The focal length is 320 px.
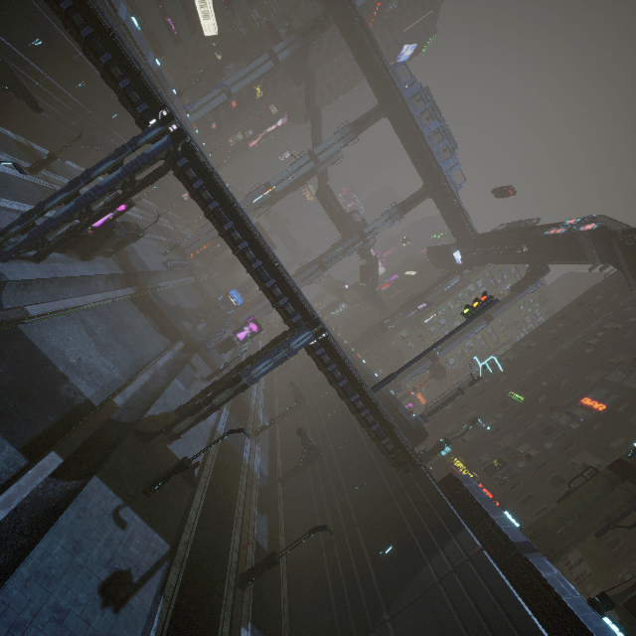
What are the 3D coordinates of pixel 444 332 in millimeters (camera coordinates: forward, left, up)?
(74250, -29584, -3364)

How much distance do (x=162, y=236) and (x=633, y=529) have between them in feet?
216

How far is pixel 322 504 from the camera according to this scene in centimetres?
2534

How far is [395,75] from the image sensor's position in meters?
47.1

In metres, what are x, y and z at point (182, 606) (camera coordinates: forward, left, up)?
(13.59, 5.80, -12.34)

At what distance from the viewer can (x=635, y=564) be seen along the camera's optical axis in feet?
91.4

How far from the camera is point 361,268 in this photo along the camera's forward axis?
7131 centimetres

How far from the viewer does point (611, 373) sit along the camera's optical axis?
3128cm

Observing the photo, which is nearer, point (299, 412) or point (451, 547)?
point (451, 547)

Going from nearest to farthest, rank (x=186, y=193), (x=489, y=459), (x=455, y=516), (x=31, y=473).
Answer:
(x=31, y=473), (x=455, y=516), (x=489, y=459), (x=186, y=193)

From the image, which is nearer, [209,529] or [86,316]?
[209,529]

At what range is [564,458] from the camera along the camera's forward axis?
28.6m

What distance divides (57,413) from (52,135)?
98.9ft

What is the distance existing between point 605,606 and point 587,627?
168 inches

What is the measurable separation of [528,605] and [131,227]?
34.8m

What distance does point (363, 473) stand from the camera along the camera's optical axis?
25812 millimetres

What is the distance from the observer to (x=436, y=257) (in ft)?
224

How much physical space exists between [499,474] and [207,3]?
66.3 m

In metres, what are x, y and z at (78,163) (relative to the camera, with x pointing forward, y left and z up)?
(36.88, 27.83, 17.92)

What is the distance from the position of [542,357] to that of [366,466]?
2917 cm

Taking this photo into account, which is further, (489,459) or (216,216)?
(489,459)

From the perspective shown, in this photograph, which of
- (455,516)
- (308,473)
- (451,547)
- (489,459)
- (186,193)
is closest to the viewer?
(451,547)

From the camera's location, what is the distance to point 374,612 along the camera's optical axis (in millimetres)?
16656
